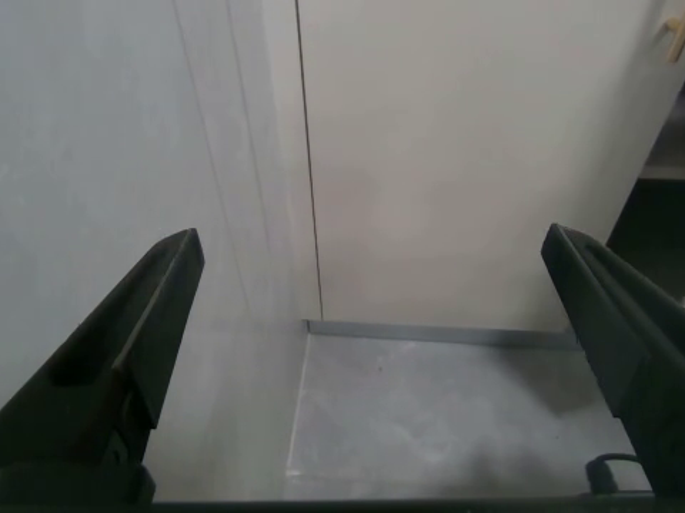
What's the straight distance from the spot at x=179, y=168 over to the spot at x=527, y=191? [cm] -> 41.9 centimeters.
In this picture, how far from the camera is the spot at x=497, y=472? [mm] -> 680 millimeters.
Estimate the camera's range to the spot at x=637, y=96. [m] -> 0.470 meters.
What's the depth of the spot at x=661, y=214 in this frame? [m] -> 0.565 meters.
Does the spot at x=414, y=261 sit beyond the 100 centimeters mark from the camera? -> No.
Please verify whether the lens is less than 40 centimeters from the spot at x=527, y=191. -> No.
